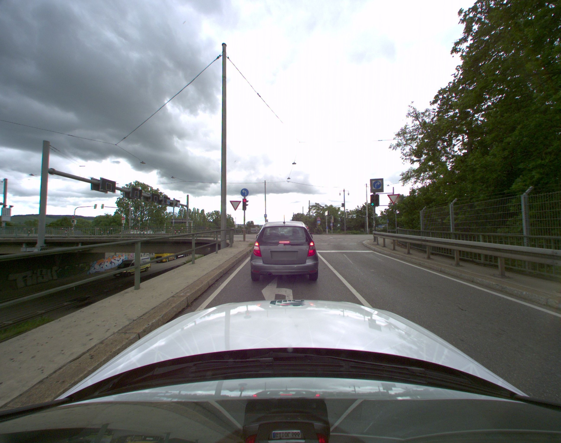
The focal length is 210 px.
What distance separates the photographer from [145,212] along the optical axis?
2941 inches

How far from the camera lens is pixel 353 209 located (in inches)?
2349

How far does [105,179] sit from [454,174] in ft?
96.6

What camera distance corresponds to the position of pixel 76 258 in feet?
112

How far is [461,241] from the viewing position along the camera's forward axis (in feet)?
20.5

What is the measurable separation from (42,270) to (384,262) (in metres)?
43.5

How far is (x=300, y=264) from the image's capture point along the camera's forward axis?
509 centimetres

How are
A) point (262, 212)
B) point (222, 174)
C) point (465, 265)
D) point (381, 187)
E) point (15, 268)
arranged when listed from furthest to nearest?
1. point (262, 212)
2. point (15, 268)
3. point (381, 187)
4. point (222, 174)
5. point (465, 265)

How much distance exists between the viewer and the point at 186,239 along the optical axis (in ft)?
55.4

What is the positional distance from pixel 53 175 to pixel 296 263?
2342 cm

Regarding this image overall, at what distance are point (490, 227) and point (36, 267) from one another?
161ft

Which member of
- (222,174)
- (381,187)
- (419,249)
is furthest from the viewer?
(381,187)

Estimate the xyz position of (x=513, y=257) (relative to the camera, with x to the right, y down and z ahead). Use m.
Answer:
(5.27, 0.84, 4.84)

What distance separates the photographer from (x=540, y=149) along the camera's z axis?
7657 mm

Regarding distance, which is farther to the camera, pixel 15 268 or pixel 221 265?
pixel 15 268

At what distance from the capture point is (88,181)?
20.4 m

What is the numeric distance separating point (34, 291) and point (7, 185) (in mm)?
28091

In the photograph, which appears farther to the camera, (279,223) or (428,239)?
(428,239)

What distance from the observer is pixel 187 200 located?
41.7 m

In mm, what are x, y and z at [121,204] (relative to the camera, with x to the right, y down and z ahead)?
(-54762, -5240, 70440)

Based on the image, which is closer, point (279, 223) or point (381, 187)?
point (279, 223)

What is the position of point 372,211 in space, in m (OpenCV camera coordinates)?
(20.43, -1.97, 48.51)

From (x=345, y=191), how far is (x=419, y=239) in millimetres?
22266
